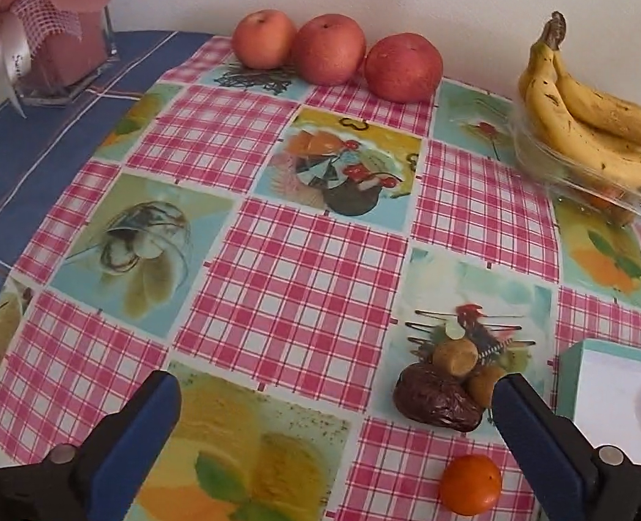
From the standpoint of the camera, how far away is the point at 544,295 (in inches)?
9.52

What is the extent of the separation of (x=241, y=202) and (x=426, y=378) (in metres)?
0.18

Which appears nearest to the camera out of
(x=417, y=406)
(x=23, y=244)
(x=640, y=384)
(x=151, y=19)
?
(x=417, y=406)

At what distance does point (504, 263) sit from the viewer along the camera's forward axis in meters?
0.25

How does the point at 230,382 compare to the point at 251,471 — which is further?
the point at 230,382

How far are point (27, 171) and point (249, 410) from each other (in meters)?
0.33

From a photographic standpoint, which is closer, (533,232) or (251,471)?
(251,471)

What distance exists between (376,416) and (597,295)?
0.20 m

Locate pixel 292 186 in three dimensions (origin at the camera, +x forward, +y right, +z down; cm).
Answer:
(28.1, -2.2, -5.6)

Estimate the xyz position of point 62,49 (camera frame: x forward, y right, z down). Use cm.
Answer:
(30.2, -29.6, -23.9)

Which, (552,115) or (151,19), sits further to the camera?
(151,19)

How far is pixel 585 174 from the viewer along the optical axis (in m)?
0.25

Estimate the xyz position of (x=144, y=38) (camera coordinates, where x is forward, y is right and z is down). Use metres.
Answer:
(0.427, -0.255, -0.317)

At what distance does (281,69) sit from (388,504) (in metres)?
0.42

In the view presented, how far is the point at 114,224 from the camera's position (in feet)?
0.86

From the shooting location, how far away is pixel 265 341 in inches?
8.80

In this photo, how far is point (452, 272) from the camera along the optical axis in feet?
0.82

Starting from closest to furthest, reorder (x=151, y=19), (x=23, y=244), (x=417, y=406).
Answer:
1. (x=417, y=406)
2. (x=23, y=244)
3. (x=151, y=19)

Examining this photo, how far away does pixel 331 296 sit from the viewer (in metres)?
0.24

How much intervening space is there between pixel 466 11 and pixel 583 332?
34.2cm

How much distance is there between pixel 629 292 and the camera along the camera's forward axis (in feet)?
0.80

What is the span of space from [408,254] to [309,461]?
150 mm

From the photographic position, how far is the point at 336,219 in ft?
0.88
